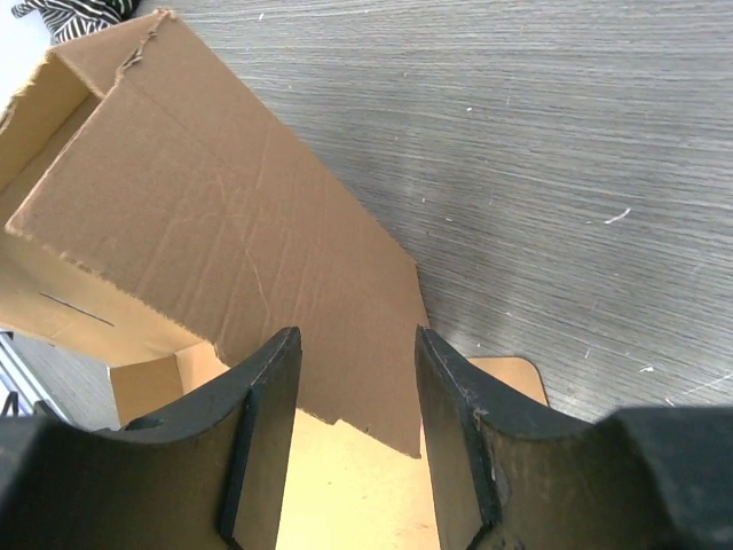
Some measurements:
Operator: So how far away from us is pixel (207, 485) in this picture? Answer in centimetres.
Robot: Roughly 6 cm
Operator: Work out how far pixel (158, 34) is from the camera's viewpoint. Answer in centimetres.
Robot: Roughly 14 cm
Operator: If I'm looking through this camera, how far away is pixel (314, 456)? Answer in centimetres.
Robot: Roughly 32 cm
